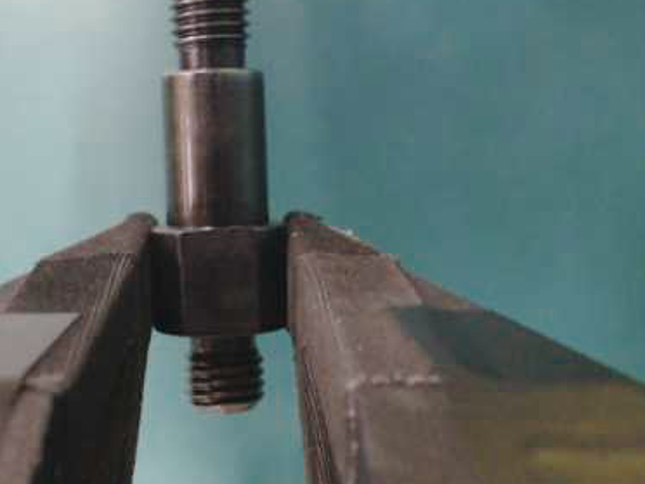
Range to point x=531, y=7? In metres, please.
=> 0.20 metres
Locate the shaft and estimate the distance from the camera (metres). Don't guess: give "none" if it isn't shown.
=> x=215, y=137, 0.16 metres
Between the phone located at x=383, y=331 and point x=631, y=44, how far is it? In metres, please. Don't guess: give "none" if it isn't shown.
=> none
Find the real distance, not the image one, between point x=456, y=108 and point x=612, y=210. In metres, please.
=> 0.03 metres
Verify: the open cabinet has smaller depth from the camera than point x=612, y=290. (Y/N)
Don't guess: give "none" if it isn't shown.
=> none
